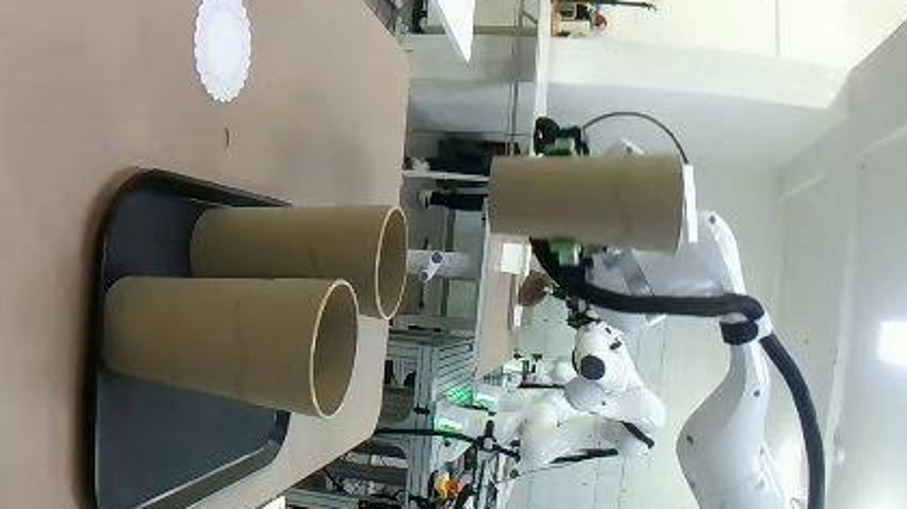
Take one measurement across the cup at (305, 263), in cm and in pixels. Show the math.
Real span ≈ 16.1 cm
Opposite edges: (193, 263), (404, 263)
Apparent span = 404 − 193 = 211 px
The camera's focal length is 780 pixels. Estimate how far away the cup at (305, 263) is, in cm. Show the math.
Distance = focal length × real span / apparent span = 780 × 16.1 / 211 = 59.5 cm
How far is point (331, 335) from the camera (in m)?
0.500
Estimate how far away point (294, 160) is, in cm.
85.4
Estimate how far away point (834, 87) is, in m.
3.585
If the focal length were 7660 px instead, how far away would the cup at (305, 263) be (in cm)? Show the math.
Distance = focal length × real span / apparent span = 7660 × 16.1 / 211 = 584.5 cm
